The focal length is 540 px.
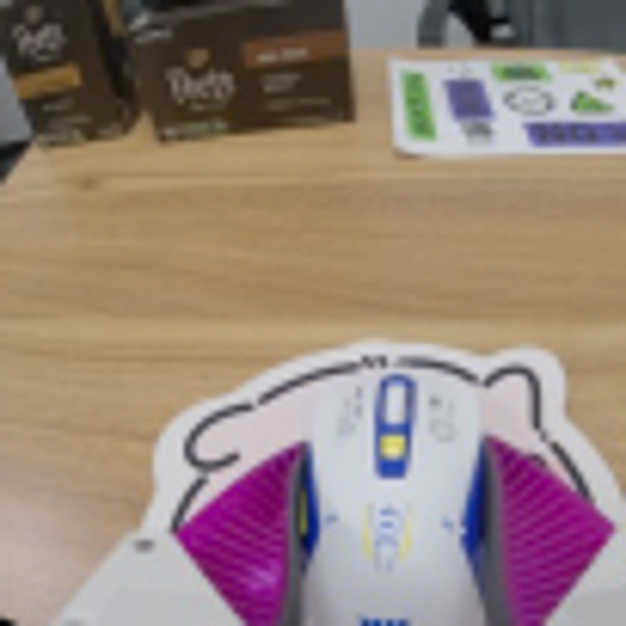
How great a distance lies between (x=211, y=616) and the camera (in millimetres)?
84

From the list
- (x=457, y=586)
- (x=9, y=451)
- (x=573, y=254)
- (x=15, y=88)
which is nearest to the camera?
(x=457, y=586)

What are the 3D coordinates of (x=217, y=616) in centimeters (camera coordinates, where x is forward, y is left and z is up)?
(8.4, 1.9, -5.5)

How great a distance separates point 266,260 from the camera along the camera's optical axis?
292mm

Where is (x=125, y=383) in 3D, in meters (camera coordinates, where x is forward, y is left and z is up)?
(0.255, 0.093, -0.037)

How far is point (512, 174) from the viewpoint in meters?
0.308

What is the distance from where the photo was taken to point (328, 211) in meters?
0.310

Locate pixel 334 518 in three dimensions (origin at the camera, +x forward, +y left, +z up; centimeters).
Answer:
(16.2, -0.5, -6.5)

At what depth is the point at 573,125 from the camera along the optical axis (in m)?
0.329

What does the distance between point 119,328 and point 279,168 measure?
0.485 feet

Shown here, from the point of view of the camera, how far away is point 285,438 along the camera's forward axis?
0.727 ft

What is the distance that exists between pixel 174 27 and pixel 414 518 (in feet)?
1.053

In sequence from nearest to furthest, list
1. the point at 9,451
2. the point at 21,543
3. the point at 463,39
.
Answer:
the point at 21,543 < the point at 9,451 < the point at 463,39

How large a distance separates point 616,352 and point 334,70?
25.1 centimetres

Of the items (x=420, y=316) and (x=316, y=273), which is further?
(x=316, y=273)

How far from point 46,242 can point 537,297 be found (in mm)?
309

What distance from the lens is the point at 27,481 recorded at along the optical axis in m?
0.225

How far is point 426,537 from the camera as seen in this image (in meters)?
0.153

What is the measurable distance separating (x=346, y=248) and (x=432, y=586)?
0.187 metres

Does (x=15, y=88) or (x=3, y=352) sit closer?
(x=3, y=352)

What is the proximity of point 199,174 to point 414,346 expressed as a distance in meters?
0.200

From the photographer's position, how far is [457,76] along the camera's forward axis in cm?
38.9

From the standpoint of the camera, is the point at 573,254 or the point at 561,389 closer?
the point at 561,389
